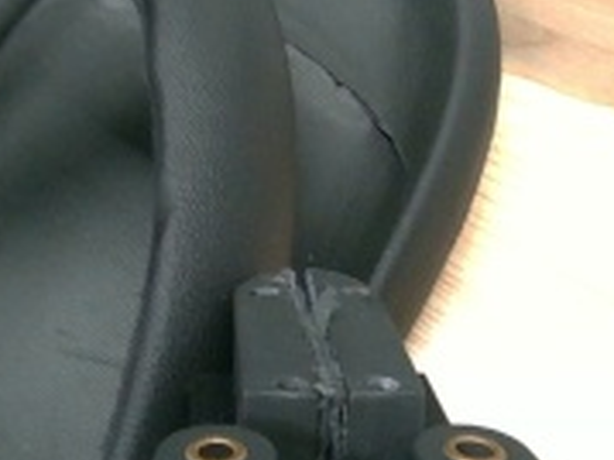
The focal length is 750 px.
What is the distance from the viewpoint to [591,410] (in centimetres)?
14.4

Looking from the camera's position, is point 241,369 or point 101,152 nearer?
point 241,369

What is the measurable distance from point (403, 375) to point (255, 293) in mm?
29

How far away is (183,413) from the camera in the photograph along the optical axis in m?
0.095

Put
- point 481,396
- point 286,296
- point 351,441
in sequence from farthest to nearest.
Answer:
point 481,396 > point 286,296 > point 351,441

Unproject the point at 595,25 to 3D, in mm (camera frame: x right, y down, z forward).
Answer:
(68, -48, 190)

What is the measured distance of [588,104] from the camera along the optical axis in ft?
0.587

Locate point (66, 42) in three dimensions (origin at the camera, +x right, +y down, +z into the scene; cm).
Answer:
(-6.2, -4.8, 19.1)

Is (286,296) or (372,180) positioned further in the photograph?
(372,180)

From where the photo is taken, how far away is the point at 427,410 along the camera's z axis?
3.25 inches

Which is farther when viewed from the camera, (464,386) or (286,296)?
(464,386)

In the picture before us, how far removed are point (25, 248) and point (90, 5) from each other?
70 mm

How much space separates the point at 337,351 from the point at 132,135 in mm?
114

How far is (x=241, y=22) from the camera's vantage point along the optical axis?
0.399ft

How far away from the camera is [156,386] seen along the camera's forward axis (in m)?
0.094

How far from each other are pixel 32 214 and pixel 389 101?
3.39 inches

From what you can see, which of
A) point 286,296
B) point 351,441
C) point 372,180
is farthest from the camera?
point 372,180

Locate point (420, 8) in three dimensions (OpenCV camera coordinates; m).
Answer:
(0.025, -0.050, 0.177)

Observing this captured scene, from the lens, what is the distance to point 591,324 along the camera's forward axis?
15.3 centimetres

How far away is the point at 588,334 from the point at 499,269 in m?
0.022

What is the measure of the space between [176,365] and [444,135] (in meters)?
0.082

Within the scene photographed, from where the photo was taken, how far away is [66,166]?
6.90 inches

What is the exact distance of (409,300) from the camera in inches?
5.89
